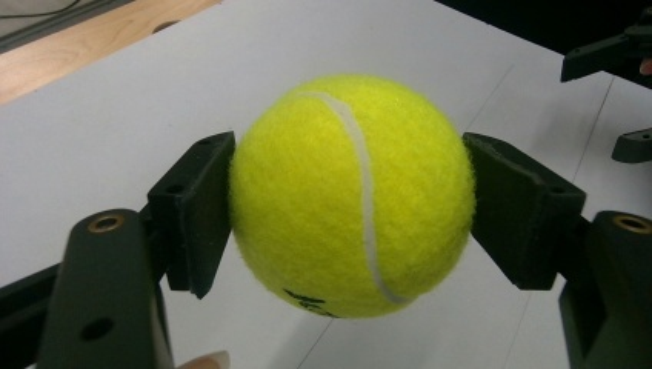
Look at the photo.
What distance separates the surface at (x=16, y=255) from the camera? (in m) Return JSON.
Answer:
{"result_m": 0.194}
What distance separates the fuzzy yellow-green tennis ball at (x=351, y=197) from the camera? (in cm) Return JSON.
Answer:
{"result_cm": 7.6}
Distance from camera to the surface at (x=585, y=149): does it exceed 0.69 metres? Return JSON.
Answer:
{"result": false}
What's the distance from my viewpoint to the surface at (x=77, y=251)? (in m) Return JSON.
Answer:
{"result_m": 0.064}
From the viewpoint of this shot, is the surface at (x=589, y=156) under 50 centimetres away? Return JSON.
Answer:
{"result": true}
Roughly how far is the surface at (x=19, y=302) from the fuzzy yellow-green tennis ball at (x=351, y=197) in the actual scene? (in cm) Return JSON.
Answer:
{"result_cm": 7.0}
